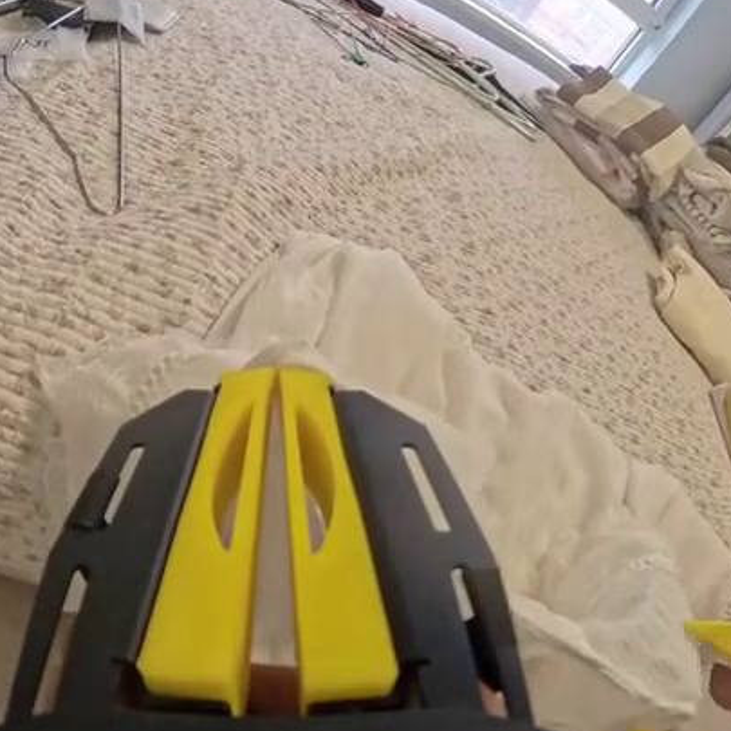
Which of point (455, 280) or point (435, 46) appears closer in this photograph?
point (455, 280)

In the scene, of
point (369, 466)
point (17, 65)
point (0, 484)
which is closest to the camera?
point (369, 466)

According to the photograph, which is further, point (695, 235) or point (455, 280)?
point (695, 235)

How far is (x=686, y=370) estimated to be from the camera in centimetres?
75.1

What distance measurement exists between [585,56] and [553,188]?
234.1cm

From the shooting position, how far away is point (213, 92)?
51.5 cm

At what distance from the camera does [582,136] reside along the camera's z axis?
1.102 metres

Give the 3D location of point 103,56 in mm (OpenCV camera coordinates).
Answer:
(-279, -347, 456)

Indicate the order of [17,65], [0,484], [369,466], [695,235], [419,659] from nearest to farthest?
[419,659] < [369,466] < [0,484] < [17,65] < [695,235]

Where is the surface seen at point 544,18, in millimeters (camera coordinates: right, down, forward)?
(1032, -1857, 2350)

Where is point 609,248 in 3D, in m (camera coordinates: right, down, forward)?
(0.459, -0.215, 0.894)

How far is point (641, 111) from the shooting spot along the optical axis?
1.066m

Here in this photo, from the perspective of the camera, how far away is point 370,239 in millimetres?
501

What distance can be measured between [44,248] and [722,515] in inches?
31.25

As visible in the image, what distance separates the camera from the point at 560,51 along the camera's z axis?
248.5 cm

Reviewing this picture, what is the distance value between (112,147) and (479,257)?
41.6 centimetres

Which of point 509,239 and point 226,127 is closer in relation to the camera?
point 226,127

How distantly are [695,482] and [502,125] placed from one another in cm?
79.5

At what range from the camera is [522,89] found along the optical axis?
4.086 ft

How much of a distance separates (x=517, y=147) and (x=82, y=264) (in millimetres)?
915

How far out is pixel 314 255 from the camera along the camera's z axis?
1.213ft

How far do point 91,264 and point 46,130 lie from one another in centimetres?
16.8

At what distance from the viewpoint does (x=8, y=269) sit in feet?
0.881
